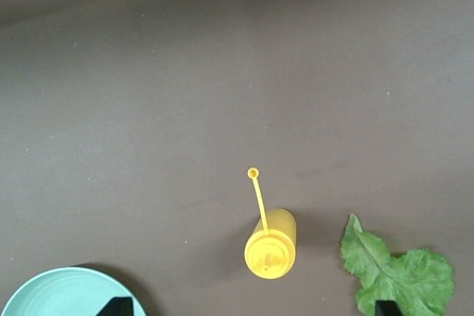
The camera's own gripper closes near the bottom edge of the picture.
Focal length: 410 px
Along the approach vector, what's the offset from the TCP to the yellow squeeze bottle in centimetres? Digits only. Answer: 20.2
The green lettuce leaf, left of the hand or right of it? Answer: right
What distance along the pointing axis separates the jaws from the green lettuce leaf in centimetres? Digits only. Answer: 32.6
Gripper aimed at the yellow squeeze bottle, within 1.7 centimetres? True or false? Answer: False.
